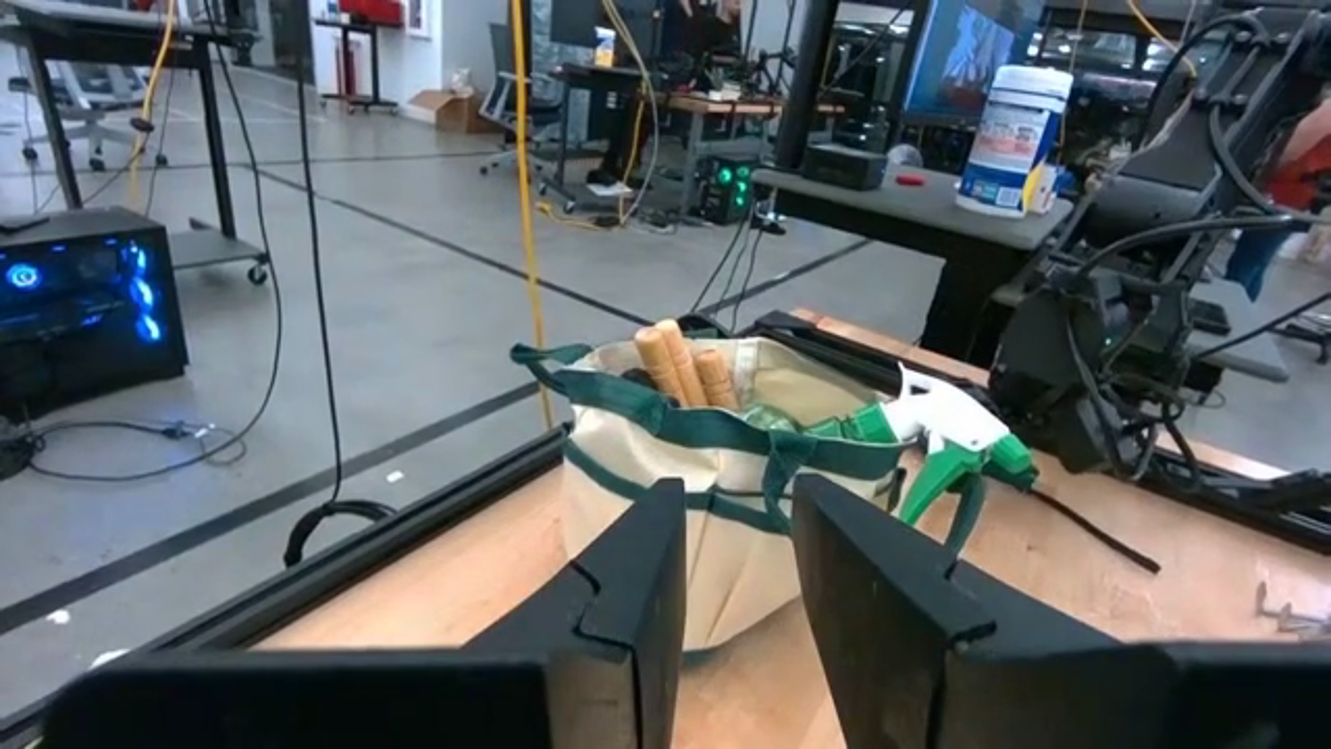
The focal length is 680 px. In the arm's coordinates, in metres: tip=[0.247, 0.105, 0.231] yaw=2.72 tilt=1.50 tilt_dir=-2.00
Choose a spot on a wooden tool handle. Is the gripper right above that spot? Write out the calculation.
Wooden tool handle: at (714, 373)
Spot straight below the gripper: below the image
Gap right in the image: about 0.033 m
Gap up in the image: about 0.301 m
Image right, in the arm's axes = (cos(yaw), sin(yaw)) = (cos(2.72), sin(2.72)) = (-0.912, 0.409)
Image up, in the arm's axes = (-sin(yaw), cos(yaw)) = (-0.409, -0.912)
Move = gap right * image right + gap up * image up = 0.033 * (-0.912, 0.409) + 0.301 * (-0.409, -0.912) = (-0.153, -0.261) m
New position = tip + move = (0.247, 0.105) + (-0.153, -0.261) = (0.094, -0.156) m
Length of the move = sqrt((-0.153)^2 + (-0.261)^2) = 0.303 m
Lined up (within 0.02 m)? 0.303 >= 0.02, so no
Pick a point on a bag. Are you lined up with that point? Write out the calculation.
Bag: at (639, 440)
Spot straight below the gripper: below the image
Gap right in the image: about -0.010 m
Gap up in the image: about 0.210 m
Image right, in the arm's axes = (cos(yaw), sin(yaw)) = (cos(2.72), sin(2.72)) = (-0.912, 0.409)
Image up, in the arm's axes = (-sin(yaw), cos(yaw)) = (-0.409, -0.912)
Move = gap right * image right + gap up * image up = -0.010 * (-0.912, 0.409) + 0.210 * (-0.409, -0.912) = (-0.077, -0.196) m
New position = tip + move = (0.247, 0.105) + (-0.077, -0.196) = (0.170, -0.091) m
Length of the move = sqrt((-0.077)^2 + (-0.196)^2) = 0.211 m
Lined up (within 0.02 m)? 0.211 >= 0.02, so no
